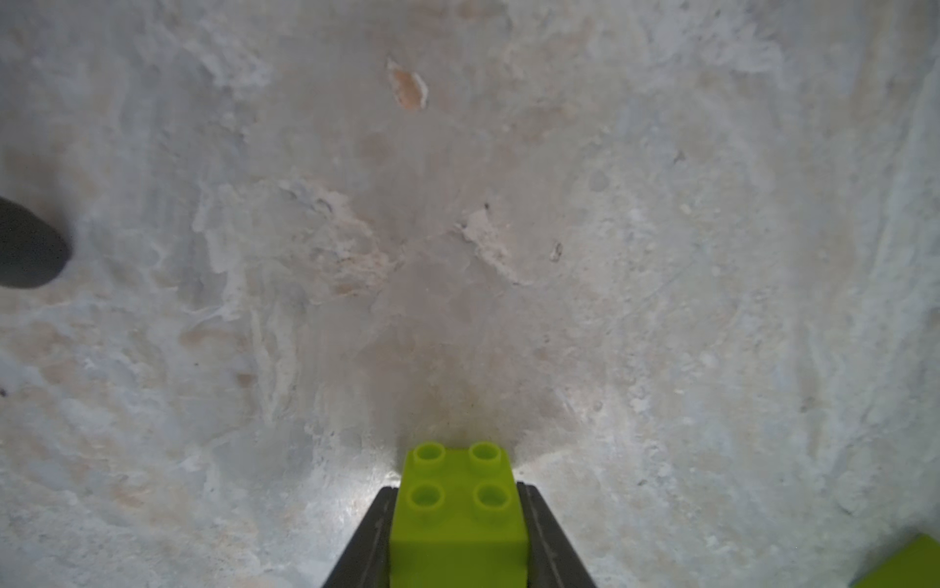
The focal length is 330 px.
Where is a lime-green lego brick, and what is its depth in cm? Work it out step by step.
Position in the image: (458, 542)
Edges: (393, 515), (522, 515)
Size in pixels = 522 − 393 = 129 px
Physical size ≈ 3.1 cm
Depth = focal length × physical size ÷ size in pixels = 330 × 3.1 ÷ 129 = 7.9 cm
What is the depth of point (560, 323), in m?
0.096
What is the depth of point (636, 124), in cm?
8.5
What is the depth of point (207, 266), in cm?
8.9
